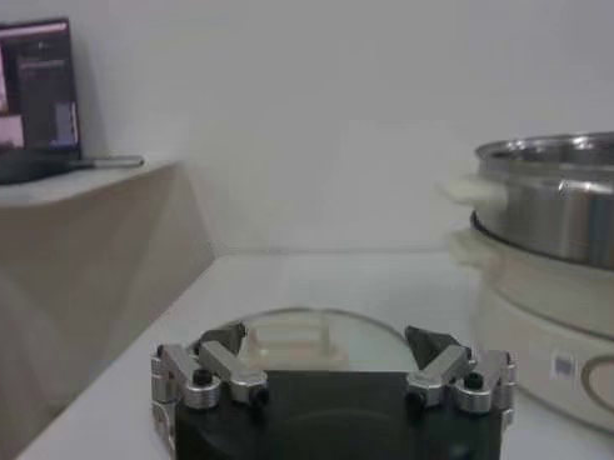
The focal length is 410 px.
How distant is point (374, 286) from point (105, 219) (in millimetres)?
580

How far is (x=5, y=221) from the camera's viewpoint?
0.904m

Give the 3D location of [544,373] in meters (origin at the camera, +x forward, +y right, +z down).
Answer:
(0.354, 0.208, 0.125)

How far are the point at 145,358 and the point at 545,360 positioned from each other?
450mm

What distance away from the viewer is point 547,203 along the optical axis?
31.6 centimetres

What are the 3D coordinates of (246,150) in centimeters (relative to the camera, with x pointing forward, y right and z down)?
(76.7, -11.1, -14.7)

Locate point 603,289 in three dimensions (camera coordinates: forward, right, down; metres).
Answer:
(0.301, 0.220, 0.044)

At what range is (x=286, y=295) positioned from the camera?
2.079ft

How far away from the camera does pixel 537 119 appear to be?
671 mm

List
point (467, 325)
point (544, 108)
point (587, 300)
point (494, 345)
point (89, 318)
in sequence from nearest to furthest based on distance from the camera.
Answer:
point (587, 300) < point (494, 345) < point (467, 325) < point (544, 108) < point (89, 318)

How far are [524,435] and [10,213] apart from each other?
1.018 m

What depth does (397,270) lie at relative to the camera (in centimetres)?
68.1

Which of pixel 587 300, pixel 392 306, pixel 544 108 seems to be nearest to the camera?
pixel 587 300

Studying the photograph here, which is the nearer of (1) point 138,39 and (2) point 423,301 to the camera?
(2) point 423,301

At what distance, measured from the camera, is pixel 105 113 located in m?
0.792

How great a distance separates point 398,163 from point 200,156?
1.210 ft

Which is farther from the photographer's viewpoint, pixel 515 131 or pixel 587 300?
pixel 515 131

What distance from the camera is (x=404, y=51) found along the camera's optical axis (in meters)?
0.679

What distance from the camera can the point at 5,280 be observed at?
37.62 inches

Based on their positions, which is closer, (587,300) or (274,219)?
(587,300)

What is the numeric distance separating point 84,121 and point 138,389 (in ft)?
1.872

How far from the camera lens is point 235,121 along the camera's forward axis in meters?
0.757

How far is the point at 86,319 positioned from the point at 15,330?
0.217 meters
